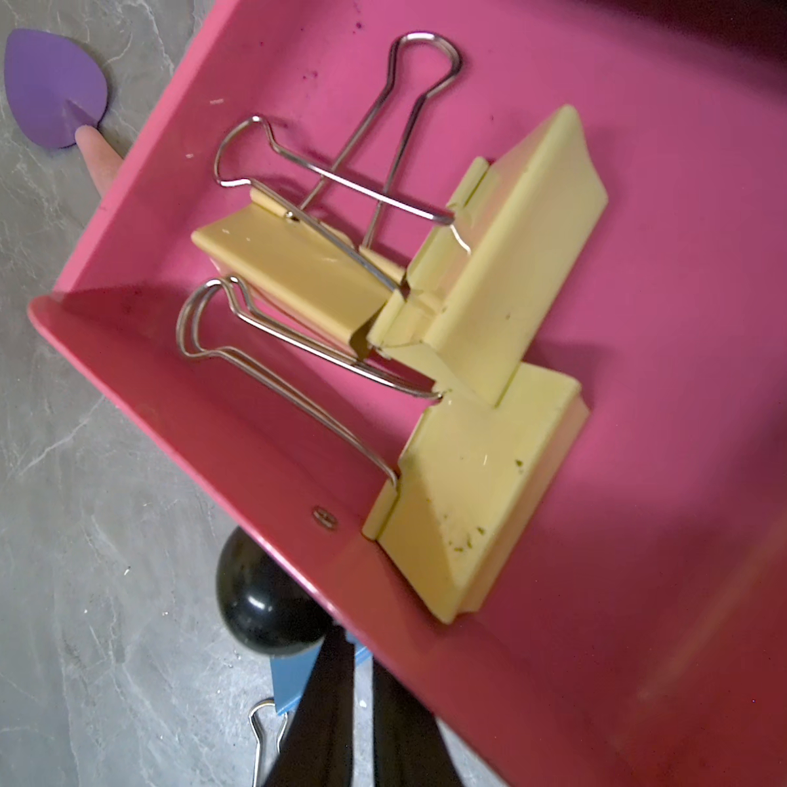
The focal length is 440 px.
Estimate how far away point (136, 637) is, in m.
0.234
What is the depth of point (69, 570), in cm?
24.9
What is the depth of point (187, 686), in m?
0.224
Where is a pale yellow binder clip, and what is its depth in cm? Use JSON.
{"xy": [449, 315], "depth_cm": 8.3}
